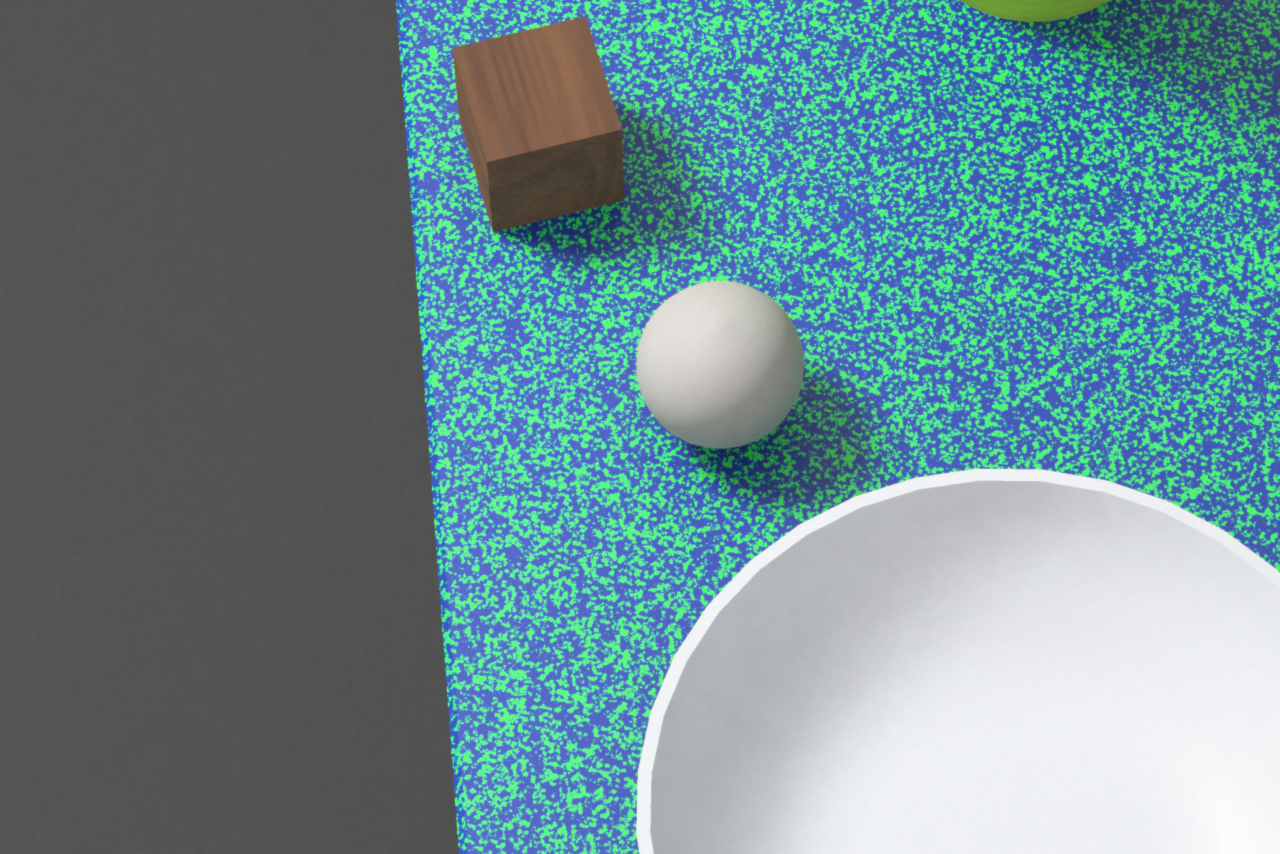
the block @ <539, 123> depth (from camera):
1.025m
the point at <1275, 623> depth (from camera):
0.964m
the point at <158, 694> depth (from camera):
1.724m
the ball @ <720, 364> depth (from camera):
0.990m
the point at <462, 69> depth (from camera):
1.032m
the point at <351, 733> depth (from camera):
1.715m
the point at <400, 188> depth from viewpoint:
1.833m
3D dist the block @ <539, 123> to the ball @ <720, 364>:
0.081m
